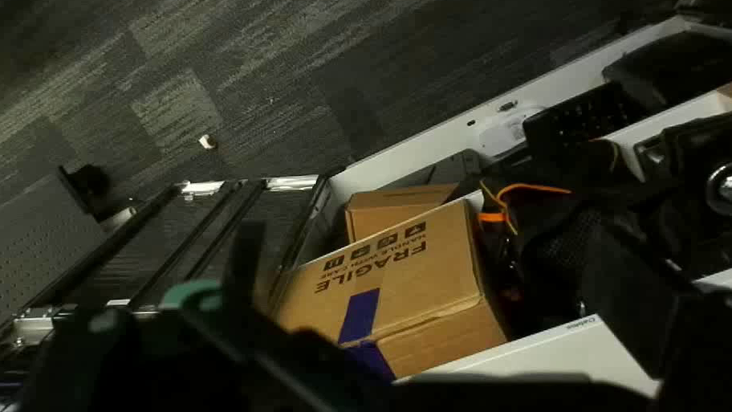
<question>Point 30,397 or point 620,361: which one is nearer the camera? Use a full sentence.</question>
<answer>Checking point 30,397 against point 620,361, the one with less depth is point 30,397.</answer>
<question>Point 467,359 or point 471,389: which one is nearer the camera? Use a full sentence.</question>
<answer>Checking point 467,359 against point 471,389, the one with less depth is point 471,389.</answer>
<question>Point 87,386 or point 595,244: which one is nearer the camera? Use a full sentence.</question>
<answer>Checking point 87,386 against point 595,244, the one with less depth is point 87,386.</answer>
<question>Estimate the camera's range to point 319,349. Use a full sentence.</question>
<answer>In this image, the depth of point 319,349 is roughly 93 millimetres.</answer>
